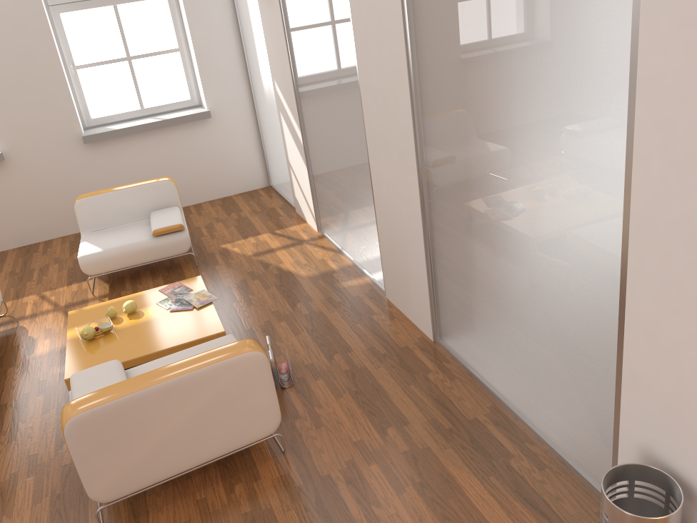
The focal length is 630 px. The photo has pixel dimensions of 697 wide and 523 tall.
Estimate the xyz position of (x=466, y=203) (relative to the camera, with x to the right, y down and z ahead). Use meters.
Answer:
(0.58, -0.28, 3.09)

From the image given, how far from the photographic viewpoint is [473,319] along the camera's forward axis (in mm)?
3358

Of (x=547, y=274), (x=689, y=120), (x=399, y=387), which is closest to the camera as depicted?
(x=689, y=120)

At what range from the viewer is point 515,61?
95.6 inches

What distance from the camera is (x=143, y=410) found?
8.90ft

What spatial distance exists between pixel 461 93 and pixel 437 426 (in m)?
1.63

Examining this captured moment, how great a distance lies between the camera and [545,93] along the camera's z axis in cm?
231

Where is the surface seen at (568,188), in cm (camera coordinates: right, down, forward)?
(81, -27, 233)

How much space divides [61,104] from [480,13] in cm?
516

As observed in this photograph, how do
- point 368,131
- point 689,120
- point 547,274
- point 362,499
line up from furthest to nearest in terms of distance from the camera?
point 368,131, point 362,499, point 547,274, point 689,120

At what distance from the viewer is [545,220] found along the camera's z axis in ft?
8.26

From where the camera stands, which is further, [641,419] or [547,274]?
[547,274]

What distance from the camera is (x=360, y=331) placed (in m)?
4.16

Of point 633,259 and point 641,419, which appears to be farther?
point 641,419

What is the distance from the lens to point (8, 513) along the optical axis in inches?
120

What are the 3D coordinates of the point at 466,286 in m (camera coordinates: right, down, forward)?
(0.62, 0.13, 3.34)

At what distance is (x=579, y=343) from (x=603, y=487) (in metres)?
0.57

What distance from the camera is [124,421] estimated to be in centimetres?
269

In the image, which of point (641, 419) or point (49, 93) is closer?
point (641, 419)

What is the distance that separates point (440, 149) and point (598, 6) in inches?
50.9

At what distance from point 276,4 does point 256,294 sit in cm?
236

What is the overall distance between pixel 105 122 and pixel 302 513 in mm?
5416

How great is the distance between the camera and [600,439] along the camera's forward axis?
258cm
